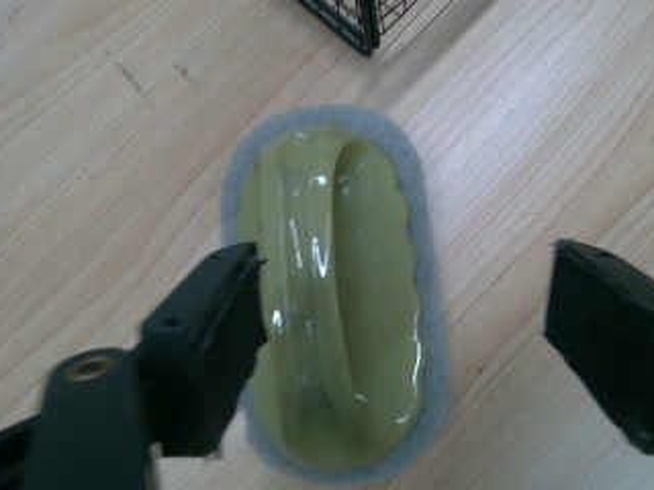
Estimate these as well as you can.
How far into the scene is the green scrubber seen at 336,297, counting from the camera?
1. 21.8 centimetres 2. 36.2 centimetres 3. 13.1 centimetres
3
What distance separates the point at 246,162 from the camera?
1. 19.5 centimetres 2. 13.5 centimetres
1
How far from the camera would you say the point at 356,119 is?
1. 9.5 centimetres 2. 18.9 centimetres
2
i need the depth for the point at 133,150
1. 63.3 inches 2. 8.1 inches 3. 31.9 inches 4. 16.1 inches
2
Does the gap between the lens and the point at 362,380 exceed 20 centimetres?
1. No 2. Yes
1
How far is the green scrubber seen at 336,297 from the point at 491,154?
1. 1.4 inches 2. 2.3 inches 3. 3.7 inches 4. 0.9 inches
3
